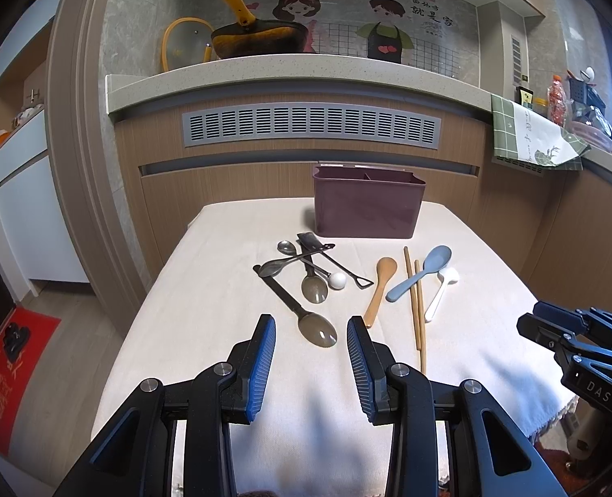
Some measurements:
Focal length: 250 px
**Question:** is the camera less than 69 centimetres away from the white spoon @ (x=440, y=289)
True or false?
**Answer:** true

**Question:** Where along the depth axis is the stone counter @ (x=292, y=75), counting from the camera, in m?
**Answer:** It's 0.41 metres away.

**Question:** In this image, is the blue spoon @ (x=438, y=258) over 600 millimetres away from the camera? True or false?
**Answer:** false

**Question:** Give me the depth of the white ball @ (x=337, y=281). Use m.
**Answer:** About 0.31 metres from the camera.

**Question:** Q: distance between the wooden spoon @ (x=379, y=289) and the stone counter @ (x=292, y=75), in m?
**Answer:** Approximately 0.42 metres.

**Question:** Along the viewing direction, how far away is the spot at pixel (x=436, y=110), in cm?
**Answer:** Roughly 46 centimetres.

